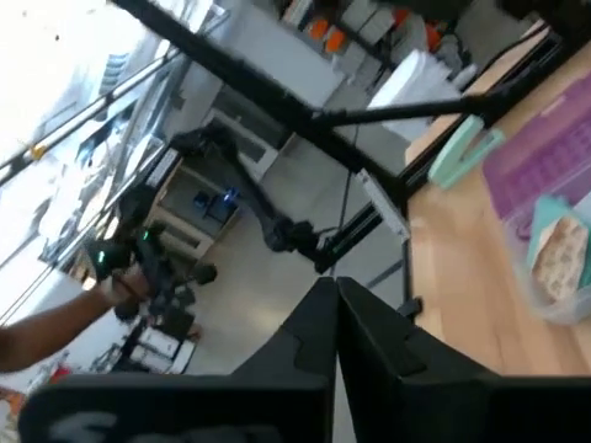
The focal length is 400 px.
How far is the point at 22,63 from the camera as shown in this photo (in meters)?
3.10

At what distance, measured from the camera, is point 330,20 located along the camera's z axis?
94.82 inches

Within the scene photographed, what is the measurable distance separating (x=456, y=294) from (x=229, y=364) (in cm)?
363.0

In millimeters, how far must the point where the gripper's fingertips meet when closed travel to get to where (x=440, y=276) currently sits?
469

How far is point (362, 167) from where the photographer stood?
2.365 ft

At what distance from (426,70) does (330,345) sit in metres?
2.20

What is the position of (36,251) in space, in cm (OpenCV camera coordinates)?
(-303.0, 35.3, 460.9)

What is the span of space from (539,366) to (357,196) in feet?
10.13

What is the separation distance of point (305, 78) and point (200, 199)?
2.16 m

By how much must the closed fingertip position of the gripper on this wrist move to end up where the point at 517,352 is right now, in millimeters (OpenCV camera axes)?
(200, 105, 265)

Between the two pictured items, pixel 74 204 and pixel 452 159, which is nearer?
pixel 452 159

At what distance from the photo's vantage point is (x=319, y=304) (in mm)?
86

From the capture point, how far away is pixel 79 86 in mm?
3901

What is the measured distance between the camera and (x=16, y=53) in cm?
300.4

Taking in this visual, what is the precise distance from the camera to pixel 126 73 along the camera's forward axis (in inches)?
175.83

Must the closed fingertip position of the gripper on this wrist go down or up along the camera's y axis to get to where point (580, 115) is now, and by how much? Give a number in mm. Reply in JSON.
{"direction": "up", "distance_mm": 145}

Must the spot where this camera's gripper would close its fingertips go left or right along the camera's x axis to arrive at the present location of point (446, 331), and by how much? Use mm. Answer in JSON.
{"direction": "right", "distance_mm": 168}

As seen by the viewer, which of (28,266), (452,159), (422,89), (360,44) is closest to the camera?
(452,159)

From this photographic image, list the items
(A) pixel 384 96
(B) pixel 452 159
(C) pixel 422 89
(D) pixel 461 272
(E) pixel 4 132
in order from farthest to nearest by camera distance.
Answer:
1. (E) pixel 4 132
2. (A) pixel 384 96
3. (C) pixel 422 89
4. (B) pixel 452 159
5. (D) pixel 461 272

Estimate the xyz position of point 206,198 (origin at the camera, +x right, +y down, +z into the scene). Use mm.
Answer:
(-1228, -311, 5475)

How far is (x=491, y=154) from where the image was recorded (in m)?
0.58

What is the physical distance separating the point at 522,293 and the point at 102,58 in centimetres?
456.0

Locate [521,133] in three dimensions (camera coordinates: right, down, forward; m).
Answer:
(0.310, -0.121, 0.546)

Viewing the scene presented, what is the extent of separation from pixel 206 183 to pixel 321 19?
3442 mm

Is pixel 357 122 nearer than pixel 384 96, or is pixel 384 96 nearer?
pixel 357 122

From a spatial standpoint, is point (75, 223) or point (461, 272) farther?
point (75, 223)

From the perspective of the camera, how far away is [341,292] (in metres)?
0.09
